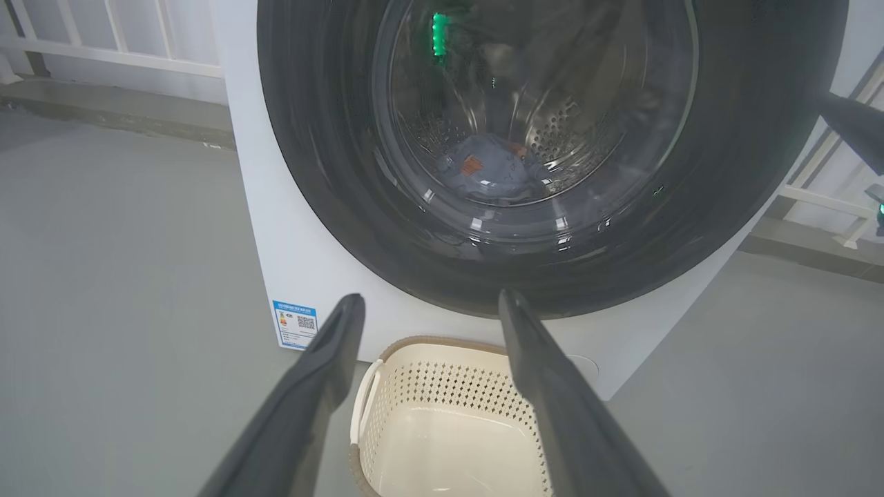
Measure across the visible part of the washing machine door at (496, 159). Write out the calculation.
Physical span ~ 45.3 cm
Endpoints: (284, 159), (792, 159)
Apparent span = 792 - 284 = 508 px
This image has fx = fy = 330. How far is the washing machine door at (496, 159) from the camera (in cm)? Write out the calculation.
Depth = focal length * physical span / apparent span = 330 * 45.3 / 508 = 29.4 cm
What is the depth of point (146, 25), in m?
0.851
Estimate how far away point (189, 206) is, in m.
0.787
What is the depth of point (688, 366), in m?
0.673
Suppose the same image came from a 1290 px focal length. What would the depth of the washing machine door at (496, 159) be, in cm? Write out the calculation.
Depth = focal length * physical span / apparent span = 1290 * 45.3 / 508 = 115.0 cm
